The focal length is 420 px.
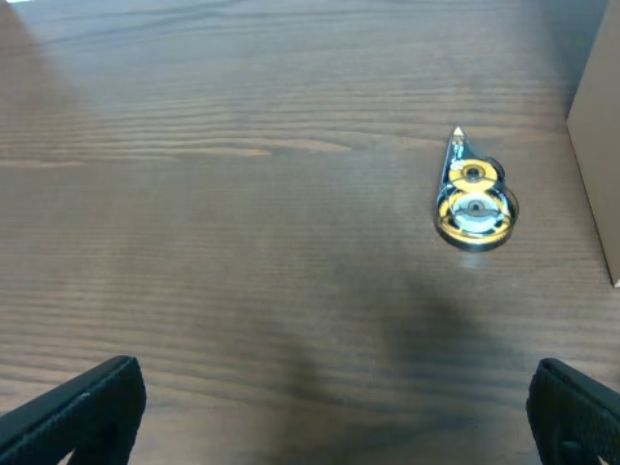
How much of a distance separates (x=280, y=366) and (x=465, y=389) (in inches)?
3.58

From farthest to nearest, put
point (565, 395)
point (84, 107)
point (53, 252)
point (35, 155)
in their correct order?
point (84, 107) → point (35, 155) → point (53, 252) → point (565, 395)

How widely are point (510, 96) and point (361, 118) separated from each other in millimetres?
115

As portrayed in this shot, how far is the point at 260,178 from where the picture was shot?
304 millimetres

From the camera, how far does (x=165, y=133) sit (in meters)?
0.357

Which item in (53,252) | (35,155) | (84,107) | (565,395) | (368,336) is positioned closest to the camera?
(565,395)

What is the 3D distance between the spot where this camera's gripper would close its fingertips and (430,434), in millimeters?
116

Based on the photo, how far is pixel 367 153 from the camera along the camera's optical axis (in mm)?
301

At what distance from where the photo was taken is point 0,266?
29.5 centimetres

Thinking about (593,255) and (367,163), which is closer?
(593,255)

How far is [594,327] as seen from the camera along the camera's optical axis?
19.8 centimetres

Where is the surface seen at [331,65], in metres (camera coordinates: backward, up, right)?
(-0.379, 0.151, 0.020)

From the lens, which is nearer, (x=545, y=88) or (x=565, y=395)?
(x=565, y=395)

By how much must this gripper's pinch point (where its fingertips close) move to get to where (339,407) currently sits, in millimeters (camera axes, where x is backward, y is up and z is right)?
(-103, -49, 10)

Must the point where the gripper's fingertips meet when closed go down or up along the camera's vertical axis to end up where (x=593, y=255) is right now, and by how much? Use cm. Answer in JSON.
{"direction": "up", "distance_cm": 2.1}

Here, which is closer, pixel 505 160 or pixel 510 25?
pixel 505 160

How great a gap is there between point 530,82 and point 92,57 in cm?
44.2

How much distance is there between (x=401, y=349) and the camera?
210 mm

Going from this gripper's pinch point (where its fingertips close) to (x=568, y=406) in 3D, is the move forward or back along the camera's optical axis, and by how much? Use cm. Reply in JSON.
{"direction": "back", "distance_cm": 1.8}

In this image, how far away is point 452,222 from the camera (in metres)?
0.241

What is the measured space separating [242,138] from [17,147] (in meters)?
0.210

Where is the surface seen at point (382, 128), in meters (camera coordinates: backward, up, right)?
(-0.314, 0.078, 0.055)

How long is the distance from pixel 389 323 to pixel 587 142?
0.542ft

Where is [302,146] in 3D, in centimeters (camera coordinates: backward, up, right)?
(-31.7, 6.5, -0.5)

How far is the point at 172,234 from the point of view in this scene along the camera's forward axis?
0.285m

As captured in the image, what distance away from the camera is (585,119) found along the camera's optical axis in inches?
9.75

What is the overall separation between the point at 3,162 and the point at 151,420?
0.289m
